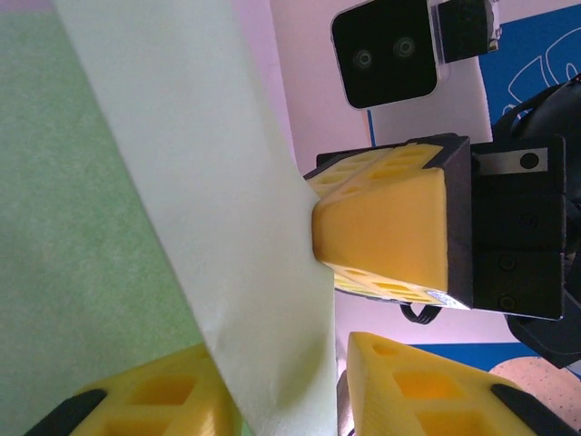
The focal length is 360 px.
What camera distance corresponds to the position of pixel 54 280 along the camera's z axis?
182 mm

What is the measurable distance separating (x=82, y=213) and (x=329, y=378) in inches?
6.88

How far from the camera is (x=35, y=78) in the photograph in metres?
0.18

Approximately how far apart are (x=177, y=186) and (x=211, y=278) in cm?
1.8

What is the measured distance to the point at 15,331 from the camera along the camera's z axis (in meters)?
0.16

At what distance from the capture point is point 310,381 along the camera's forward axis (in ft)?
0.29

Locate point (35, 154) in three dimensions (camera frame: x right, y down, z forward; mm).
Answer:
(-131, -32, 181)

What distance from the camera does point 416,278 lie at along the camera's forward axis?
9.3cm

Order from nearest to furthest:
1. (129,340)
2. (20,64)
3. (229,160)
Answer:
(229,160) → (20,64) → (129,340)

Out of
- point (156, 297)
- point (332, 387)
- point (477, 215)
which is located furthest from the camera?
point (156, 297)

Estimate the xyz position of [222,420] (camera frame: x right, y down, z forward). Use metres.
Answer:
(-0.013, 0.038, 0.066)

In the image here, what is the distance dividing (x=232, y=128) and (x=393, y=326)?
0.69 meters

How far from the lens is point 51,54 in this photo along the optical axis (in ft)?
0.64

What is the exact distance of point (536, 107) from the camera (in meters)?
0.19

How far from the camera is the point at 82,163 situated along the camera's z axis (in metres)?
0.21

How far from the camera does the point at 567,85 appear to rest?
0.18 meters

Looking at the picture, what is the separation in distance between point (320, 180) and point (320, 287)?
3.9 centimetres

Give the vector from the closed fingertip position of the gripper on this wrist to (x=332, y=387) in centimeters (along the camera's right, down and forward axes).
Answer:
(1.0, 1.1, 0.2)

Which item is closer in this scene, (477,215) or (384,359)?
(384,359)

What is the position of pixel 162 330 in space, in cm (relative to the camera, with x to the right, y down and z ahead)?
(-9.2, 8.1, 25.4)

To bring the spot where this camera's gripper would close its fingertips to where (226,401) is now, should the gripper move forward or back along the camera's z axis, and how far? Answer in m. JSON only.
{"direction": "back", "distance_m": 0.025}

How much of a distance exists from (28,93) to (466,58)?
20.9 centimetres

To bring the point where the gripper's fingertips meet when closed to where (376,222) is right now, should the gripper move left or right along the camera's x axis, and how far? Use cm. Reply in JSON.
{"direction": "right", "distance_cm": 2.0}

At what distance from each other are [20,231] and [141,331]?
100 millimetres

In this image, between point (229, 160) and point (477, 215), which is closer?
point (229, 160)

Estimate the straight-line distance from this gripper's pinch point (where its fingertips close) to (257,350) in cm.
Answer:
2.3

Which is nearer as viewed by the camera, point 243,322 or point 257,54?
point 243,322
